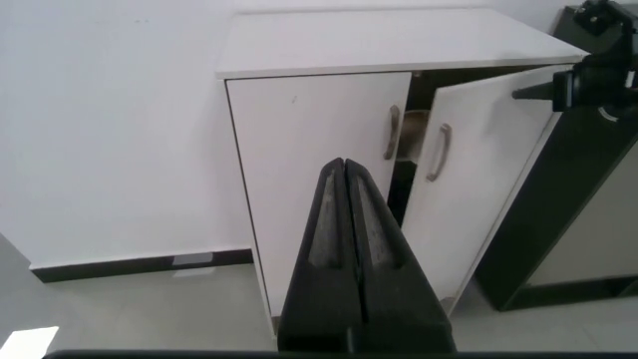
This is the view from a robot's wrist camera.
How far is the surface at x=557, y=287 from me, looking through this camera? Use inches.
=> It's roughly 32.0 in from the lens.
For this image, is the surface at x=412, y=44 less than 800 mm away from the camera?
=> yes
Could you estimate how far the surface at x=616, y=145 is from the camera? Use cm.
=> Looks like 51.0 cm.
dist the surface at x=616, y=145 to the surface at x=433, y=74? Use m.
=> Looks like 0.353 m.
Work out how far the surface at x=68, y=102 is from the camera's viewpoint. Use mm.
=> 563 mm, roughly.
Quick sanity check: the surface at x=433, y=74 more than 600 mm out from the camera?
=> no
